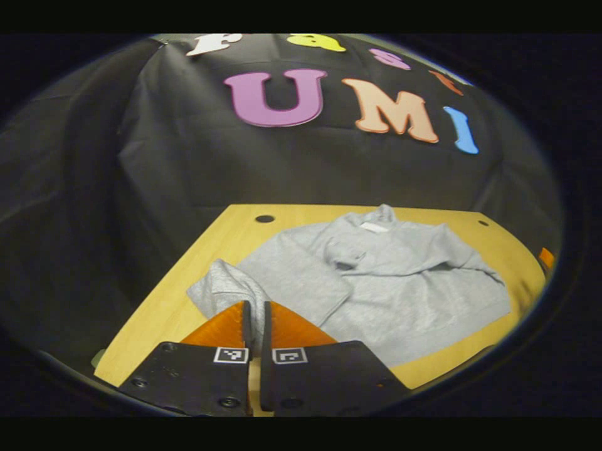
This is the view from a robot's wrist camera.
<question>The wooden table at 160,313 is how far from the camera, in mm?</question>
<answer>The depth is 200 mm.</answer>
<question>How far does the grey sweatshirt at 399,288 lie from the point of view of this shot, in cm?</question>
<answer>I'd say 27.8 cm.</answer>
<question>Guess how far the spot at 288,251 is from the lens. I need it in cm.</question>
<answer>It's about 36.2 cm away.</answer>
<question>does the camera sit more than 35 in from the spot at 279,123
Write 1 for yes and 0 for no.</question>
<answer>0</answer>
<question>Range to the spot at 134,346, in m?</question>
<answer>0.135 m or so.</answer>
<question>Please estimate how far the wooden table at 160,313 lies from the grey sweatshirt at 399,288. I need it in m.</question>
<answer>About 0.356 m.</answer>
